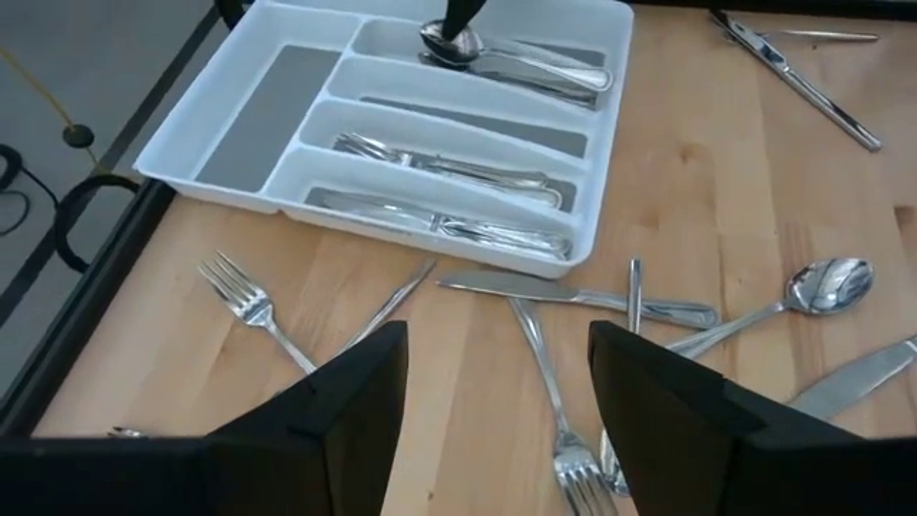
Operator: What forward advance puts the fingertips level with the spoon at (833, 281) in cm? Just the number.
Robot: 21.5
Operator: What is the current distance between the fingertips and the knife at (492, 281) in cm? Just the number.
Robot: 26.3
Operator: Along the gripper's pointing direction, would the silver fork at (244, 295) lie beyond a 20 centimetres advance?
Robot: yes
Operator: Tell me whether the silver fork at (244, 295) sits left of the fingers.
Robot: yes
Operator: Would you need to slide right to line up with the spoon at (833, 281)?
Robot: yes
